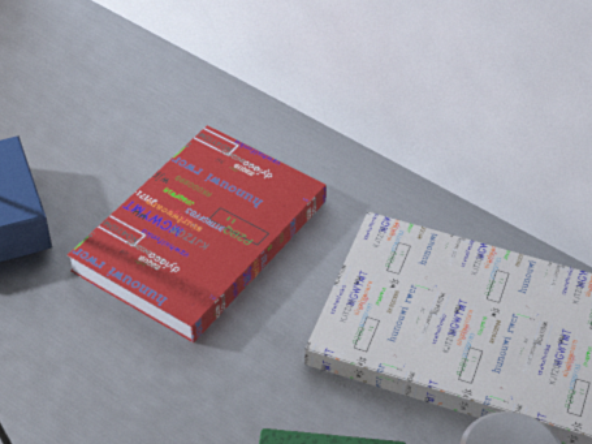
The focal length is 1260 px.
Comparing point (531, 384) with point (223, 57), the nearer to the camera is point (531, 384).
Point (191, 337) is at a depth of 1.06 metres.
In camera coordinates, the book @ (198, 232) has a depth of 1.12 metres.
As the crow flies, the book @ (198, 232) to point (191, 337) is 0.11 metres.
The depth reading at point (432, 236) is 1.12 metres.
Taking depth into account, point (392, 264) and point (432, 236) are 0.05 metres apart.
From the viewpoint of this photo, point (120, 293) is 1.09 metres away.
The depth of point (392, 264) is 1.10 metres.
